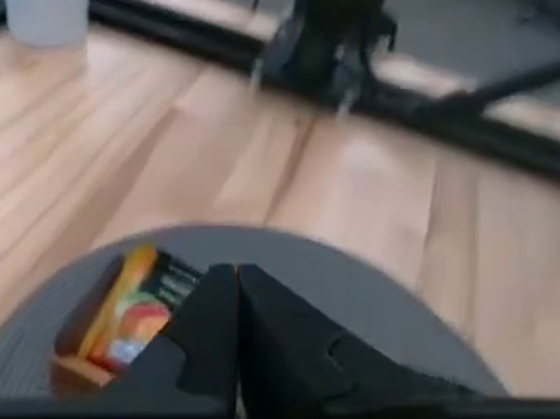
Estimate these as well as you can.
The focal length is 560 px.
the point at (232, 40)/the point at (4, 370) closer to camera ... The point at (4, 370).
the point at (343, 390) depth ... 62 mm.
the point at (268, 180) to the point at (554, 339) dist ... 266 mm.
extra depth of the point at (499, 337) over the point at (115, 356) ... 162 mm.
